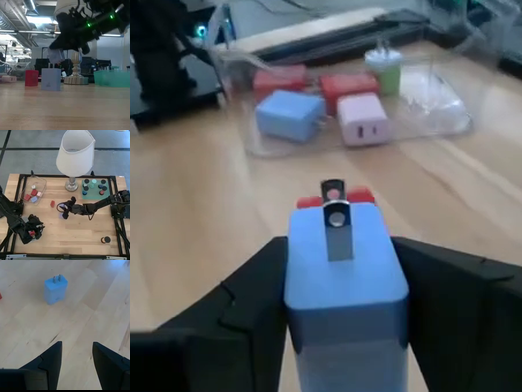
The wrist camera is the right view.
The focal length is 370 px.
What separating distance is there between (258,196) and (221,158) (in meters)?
0.073

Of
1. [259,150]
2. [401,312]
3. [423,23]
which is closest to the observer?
[401,312]

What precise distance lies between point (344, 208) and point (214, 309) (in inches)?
1.75

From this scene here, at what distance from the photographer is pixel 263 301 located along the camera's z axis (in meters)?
0.068

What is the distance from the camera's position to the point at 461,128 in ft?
1.211

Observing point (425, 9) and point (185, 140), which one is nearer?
point (185, 140)

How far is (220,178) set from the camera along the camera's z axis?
338mm

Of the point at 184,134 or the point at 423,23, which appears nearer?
the point at 184,134

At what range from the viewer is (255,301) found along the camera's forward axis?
0.066 metres

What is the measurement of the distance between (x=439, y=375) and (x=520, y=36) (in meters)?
3.160

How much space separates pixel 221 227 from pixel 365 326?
0.227m

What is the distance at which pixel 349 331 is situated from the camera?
0.273 ft

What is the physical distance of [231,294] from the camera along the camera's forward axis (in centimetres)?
6.8

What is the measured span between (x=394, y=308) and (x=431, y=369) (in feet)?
0.048

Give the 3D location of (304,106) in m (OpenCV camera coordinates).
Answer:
(-0.021, -0.085, 0.356)

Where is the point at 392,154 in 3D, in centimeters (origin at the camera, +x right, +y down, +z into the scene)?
(6.0, -3.7, 34.6)

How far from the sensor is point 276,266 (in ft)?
0.272

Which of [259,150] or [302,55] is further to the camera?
[302,55]

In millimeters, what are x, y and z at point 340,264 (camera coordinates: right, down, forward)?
(3, 17, 92)

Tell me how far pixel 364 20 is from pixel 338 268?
0.630 m

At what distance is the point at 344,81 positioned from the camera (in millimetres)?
384

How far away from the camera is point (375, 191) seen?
1.015 ft

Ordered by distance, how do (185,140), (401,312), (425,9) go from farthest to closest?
(425,9)
(185,140)
(401,312)
